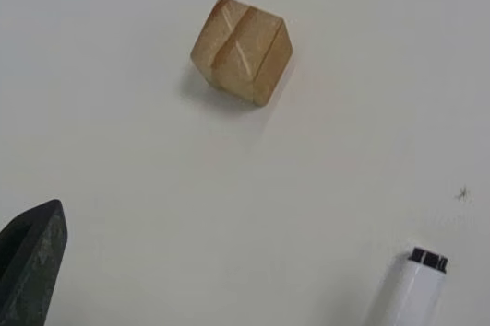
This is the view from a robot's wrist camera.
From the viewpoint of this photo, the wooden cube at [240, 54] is 20.2 centimetres away.
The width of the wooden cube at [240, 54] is 3.2 centimetres.
